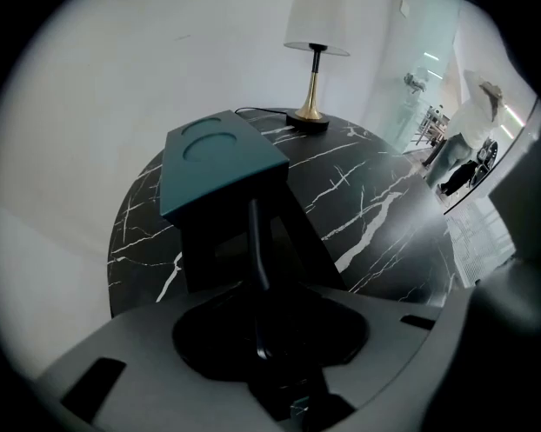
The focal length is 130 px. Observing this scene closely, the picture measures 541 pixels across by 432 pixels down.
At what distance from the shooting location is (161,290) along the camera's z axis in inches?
4.82

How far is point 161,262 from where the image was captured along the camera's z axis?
0.14 metres

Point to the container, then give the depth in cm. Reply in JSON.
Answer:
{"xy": [219, 162], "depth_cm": 13.6}

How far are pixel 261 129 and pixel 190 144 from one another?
7.79 inches

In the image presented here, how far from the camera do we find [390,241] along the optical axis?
6.10 inches

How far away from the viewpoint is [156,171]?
0.23 metres

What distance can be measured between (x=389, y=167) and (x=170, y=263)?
18.13 inches

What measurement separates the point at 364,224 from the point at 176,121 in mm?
553

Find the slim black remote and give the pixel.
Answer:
(256, 255)

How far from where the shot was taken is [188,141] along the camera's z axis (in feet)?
0.55

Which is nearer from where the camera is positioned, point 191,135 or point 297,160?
point 191,135

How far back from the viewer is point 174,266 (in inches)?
5.46

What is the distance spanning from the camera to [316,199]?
190 millimetres

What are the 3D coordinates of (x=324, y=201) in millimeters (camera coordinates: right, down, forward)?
(82, -22, 189)

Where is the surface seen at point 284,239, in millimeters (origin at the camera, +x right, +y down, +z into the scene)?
(18, 29, 159)

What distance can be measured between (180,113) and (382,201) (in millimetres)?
567

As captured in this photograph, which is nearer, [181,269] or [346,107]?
[181,269]

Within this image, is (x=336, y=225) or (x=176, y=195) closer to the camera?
(x=176, y=195)

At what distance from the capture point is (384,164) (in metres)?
0.24
